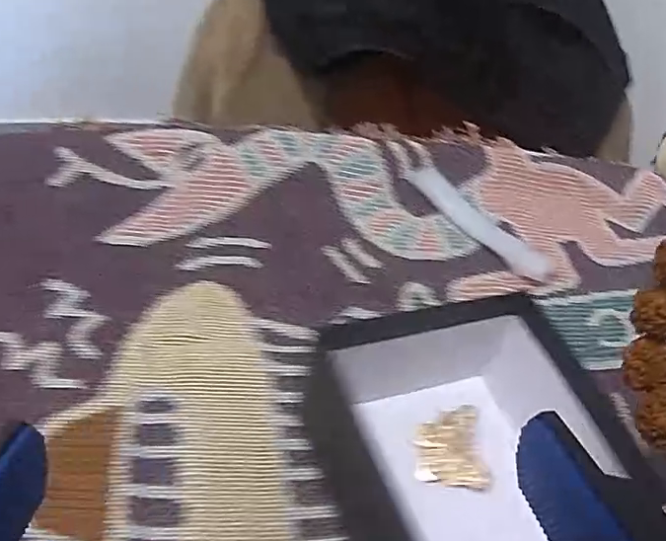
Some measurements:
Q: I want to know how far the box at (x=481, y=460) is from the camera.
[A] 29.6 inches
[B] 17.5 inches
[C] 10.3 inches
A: C
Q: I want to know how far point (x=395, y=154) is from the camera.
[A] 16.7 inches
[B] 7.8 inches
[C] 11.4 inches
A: A
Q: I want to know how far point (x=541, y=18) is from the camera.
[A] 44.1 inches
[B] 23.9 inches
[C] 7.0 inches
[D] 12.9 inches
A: B
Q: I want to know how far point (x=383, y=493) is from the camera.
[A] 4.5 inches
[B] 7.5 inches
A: B
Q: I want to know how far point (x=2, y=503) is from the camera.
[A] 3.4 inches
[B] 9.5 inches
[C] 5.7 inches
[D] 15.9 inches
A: A
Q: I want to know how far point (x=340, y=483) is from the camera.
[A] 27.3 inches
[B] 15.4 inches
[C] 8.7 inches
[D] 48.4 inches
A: C
